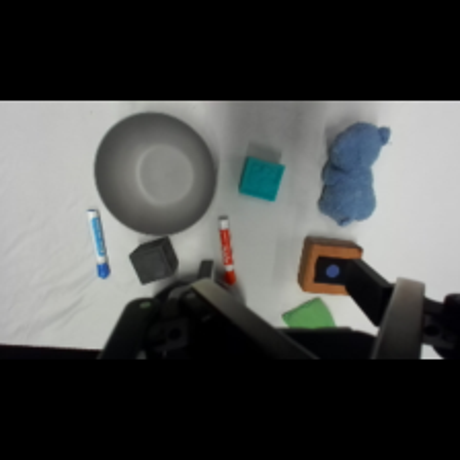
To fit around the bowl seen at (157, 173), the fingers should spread 17.3 centimetres.
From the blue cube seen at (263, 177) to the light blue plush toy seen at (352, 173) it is 13.3 centimetres.
